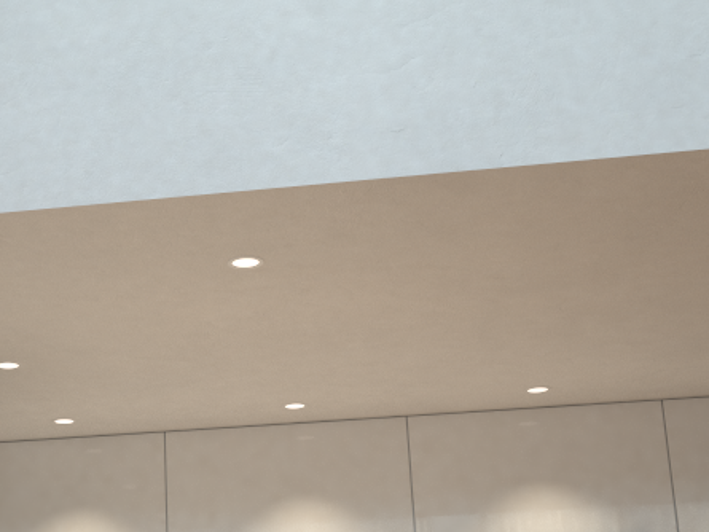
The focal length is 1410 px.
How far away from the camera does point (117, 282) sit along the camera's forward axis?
139 inches

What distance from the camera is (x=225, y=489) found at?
4.92m

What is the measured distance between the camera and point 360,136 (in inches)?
121

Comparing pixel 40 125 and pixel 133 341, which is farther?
pixel 133 341

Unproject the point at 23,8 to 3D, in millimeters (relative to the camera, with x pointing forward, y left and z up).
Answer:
(3221, 757, 591)

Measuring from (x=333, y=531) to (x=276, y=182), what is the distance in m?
2.12

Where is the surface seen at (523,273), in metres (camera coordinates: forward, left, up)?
(3.66, -0.42, -0.02)

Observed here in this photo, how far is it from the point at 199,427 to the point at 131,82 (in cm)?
209

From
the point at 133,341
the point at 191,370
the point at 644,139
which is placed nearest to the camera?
the point at 644,139

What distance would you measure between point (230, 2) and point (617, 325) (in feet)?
5.18

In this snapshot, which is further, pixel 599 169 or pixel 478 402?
pixel 478 402

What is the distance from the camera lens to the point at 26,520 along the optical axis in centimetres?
492

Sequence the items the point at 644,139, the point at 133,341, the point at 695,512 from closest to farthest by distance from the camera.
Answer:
the point at 644,139, the point at 133,341, the point at 695,512

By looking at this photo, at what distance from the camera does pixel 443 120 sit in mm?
3071

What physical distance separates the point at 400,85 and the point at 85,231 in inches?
30.5

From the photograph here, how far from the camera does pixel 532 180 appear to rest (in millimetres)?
3107

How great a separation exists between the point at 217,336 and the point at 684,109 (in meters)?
1.51

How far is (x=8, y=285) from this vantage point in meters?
3.49

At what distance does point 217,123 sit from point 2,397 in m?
1.75

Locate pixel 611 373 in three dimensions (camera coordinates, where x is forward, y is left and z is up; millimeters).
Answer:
(4620, -808, -346)

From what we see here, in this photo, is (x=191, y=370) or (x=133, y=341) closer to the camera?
(x=133, y=341)

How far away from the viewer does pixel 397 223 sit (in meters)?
3.28

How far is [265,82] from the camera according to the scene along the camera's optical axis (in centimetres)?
312
